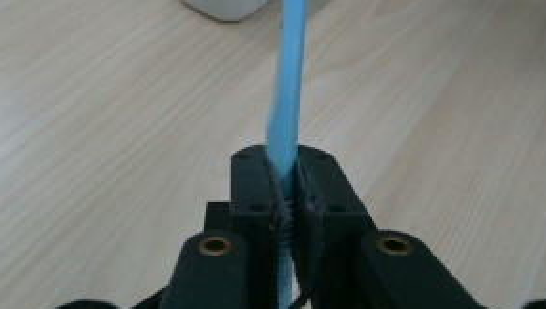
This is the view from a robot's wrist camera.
Input: Estimate the true distance between the spot at pixel (12, 46) and the spot at pixel (149, 50). Round it.
Output: around 4 inches
Input: What is the distance between the camera and the spot at pixel (149, 50)? Round it.
Output: around 11 inches
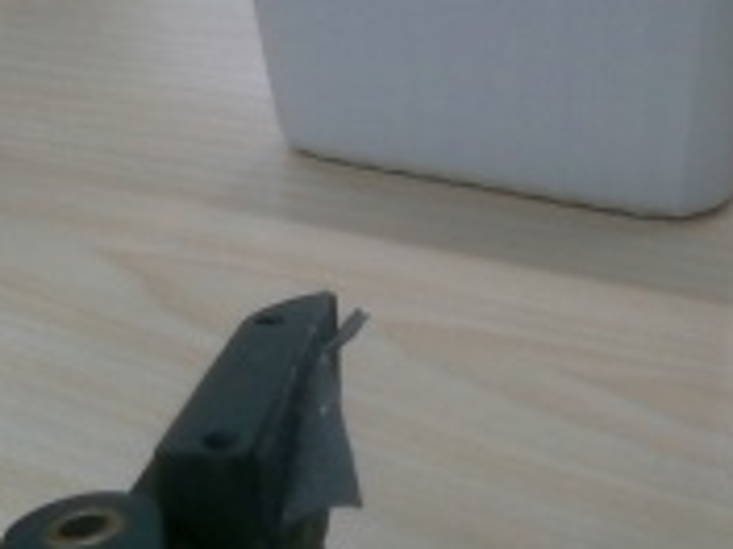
Input: Estimate the true distance between the spot at pixel (56, 409) and the spot at pixel (222, 289). Round it.
Output: around 2 inches
Input: What is the distance between the camera and the spot at pixel (72, 31)? Round it.
Output: around 16 inches
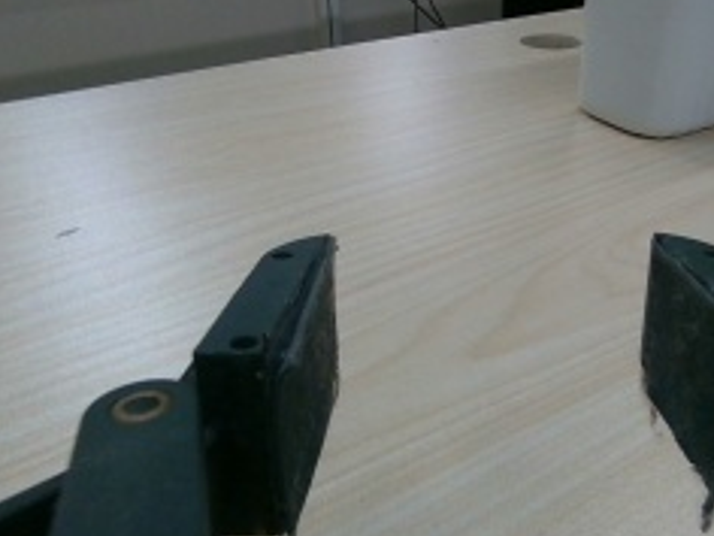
Input: Estimate the true distance between the spot at pixel (658, 479) and the spot at pixel (49, 65). Round it.
Output: around 59 inches
Input: What is the distance between the camera and the spot at pixel (180, 289)? Round it.
Output: around 9 inches
